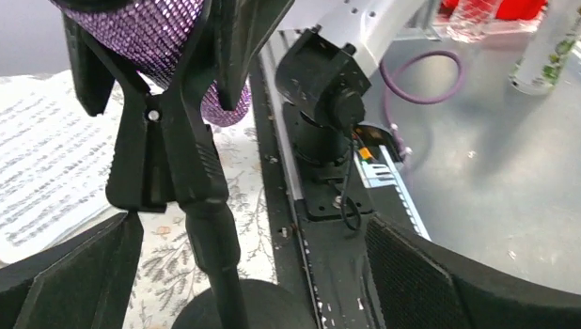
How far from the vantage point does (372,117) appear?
561 mm

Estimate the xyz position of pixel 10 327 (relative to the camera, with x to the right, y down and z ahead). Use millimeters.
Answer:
(-50, 29, 67)

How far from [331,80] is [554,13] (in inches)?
14.08

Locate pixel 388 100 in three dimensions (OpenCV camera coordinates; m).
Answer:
(0.138, -0.091, 0.586)

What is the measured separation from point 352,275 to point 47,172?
375mm

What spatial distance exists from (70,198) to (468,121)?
514 mm

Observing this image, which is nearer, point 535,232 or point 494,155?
point 535,232

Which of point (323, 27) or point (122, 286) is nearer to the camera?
point (122, 286)

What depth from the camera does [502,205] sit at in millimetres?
465

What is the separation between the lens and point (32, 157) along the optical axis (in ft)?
1.583

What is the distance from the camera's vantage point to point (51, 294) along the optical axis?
0.081 metres

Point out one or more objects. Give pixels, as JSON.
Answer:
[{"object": "black round-based mic holder", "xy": [218, 246]}]

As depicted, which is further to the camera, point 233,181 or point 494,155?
point 494,155

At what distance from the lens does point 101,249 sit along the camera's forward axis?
4.22 inches

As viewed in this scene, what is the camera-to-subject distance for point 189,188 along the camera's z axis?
129mm

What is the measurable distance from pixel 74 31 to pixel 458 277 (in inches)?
5.53

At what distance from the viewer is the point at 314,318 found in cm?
36.9

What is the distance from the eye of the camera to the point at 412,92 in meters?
0.602
